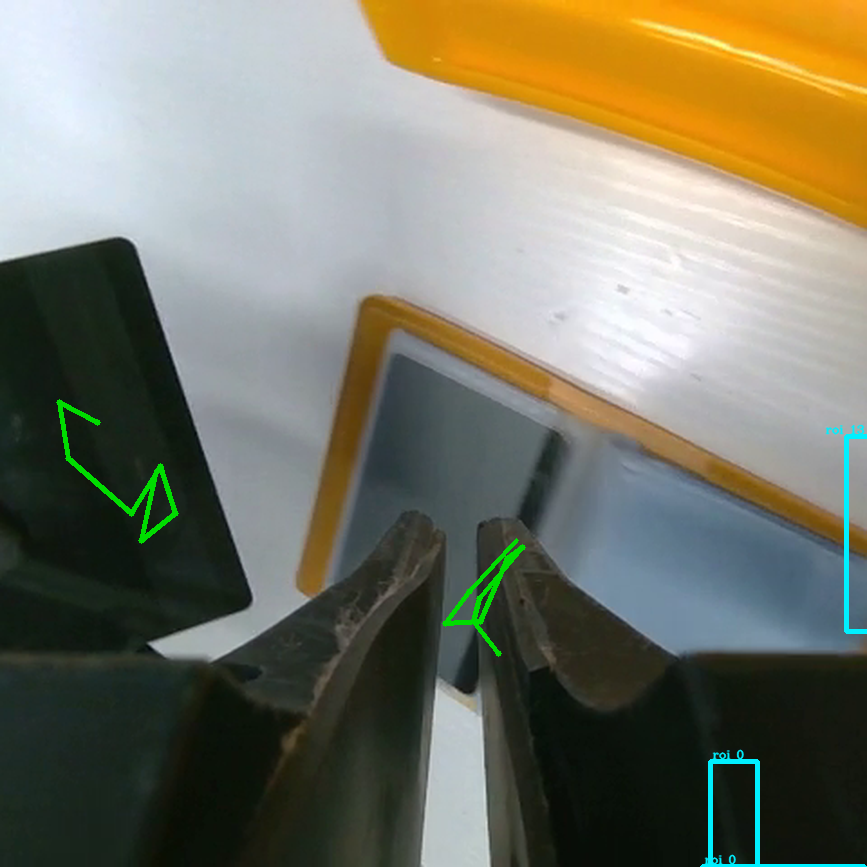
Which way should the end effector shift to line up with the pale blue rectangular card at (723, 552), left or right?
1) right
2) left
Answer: 1)
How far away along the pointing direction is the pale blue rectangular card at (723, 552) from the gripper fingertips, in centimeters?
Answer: 1.1cm.
